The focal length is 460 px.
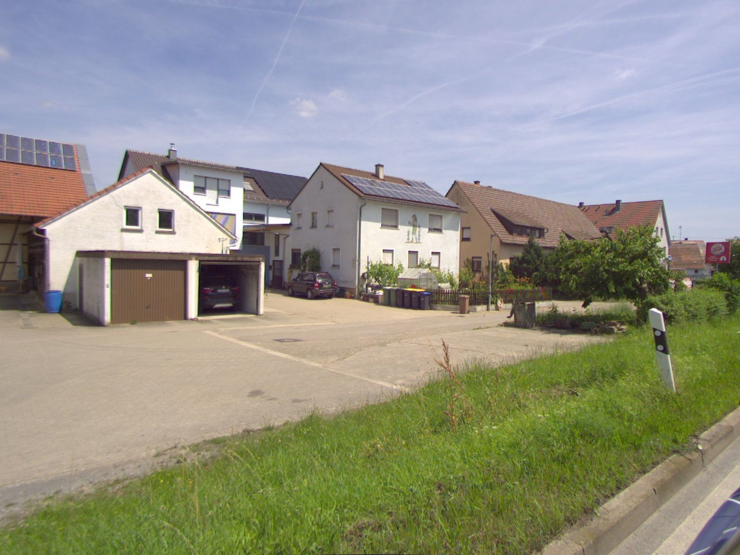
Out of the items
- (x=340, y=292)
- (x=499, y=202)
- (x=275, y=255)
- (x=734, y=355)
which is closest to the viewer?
(x=734, y=355)

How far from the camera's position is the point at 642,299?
52.2 feet

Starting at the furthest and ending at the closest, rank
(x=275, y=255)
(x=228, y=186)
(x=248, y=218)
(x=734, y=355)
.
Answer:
(x=248, y=218), (x=275, y=255), (x=228, y=186), (x=734, y=355)

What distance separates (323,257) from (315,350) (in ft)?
71.3

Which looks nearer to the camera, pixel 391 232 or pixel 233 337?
pixel 233 337

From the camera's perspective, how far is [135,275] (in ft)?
54.0

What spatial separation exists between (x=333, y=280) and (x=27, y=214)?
18282 millimetres

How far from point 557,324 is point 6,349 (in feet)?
56.8

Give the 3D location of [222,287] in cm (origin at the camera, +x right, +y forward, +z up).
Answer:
(-618, 1934, -41)

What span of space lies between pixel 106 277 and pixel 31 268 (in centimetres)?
1422

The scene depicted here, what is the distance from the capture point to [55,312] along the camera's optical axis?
19.4 m

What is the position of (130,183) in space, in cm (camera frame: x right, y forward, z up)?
(-1121, 2149, 423)

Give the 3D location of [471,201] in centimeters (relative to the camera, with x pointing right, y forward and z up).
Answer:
(956, 4325, 693)

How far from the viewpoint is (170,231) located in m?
22.7

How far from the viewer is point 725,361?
6635mm

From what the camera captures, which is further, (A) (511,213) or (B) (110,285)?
(A) (511,213)

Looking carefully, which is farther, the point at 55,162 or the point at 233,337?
the point at 55,162

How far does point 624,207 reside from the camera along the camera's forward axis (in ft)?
221

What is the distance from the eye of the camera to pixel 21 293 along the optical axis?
27586 millimetres

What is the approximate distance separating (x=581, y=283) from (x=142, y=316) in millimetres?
15837

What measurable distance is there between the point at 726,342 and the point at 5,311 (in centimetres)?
2478

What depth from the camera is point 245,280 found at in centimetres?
2071

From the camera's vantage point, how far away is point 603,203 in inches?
2771
